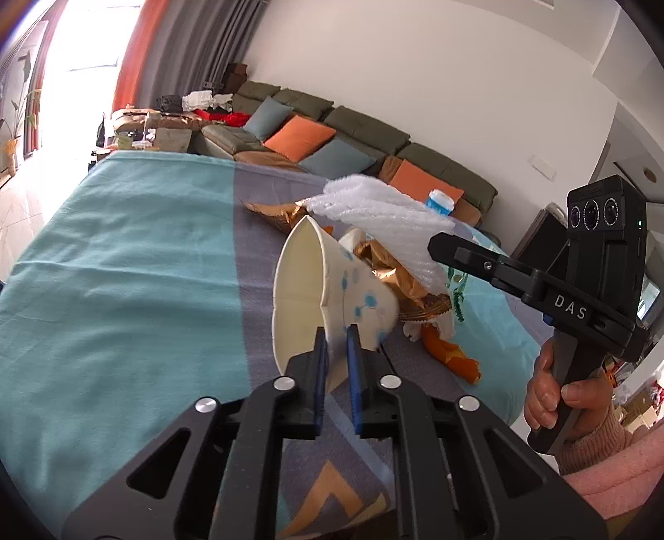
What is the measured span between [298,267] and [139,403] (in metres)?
0.11

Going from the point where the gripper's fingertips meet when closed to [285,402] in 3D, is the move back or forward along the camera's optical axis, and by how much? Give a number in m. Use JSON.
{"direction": "back", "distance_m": 0.065}

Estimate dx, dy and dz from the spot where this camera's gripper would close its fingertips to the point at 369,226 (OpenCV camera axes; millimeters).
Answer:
(22, -61, 34)

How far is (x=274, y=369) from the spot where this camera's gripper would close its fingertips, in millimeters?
44

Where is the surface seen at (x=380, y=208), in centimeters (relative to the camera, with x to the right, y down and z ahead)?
(2.9, -4.0, 16.8)

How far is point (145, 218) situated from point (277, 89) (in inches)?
100.02

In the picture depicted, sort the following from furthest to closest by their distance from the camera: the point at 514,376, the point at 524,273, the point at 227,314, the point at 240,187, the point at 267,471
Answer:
the point at 240,187 → the point at 514,376 → the point at 227,314 → the point at 524,273 → the point at 267,471

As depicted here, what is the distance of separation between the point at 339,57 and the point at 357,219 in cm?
245.2

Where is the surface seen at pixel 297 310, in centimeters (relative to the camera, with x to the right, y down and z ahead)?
(-1.8, 2.0, 11.8)

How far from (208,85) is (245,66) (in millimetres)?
529

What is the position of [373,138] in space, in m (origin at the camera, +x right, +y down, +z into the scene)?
(0.253, -0.889, 1.598)

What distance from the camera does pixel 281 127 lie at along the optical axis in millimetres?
1818

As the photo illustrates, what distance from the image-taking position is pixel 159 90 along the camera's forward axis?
6.566 feet

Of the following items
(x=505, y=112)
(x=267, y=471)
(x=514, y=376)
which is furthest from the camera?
(x=505, y=112)

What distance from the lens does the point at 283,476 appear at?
0.09 meters

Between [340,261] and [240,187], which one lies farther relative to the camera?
[240,187]

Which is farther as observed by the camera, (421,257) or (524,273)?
(421,257)

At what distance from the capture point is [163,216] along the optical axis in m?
0.20

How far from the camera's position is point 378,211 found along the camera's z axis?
16.5cm

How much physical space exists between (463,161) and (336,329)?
1.77m

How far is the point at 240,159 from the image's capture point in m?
1.43

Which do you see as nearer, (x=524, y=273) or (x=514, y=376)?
(x=524, y=273)

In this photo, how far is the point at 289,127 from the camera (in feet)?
5.58

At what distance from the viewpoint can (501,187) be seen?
4.531 feet

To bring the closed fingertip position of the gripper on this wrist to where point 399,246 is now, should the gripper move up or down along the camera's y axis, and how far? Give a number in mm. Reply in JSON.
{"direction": "up", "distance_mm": 48}

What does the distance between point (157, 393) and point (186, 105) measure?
290.7cm

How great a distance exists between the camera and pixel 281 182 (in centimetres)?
35.3
